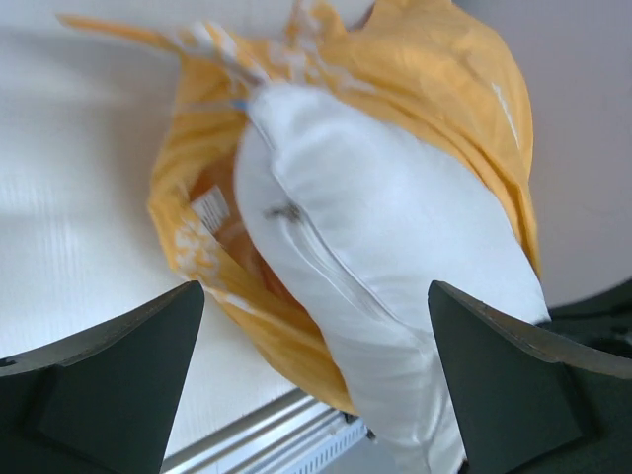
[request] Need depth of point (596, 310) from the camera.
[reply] The depth is 273 millimetres.
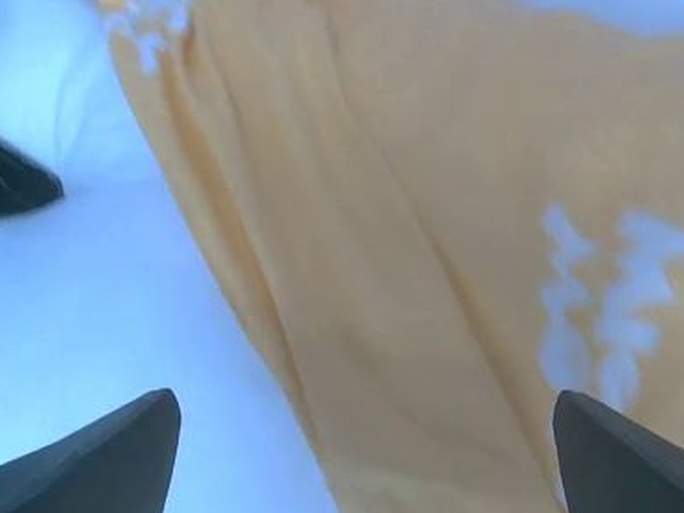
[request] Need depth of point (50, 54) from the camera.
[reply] The depth is 308 millimetres.
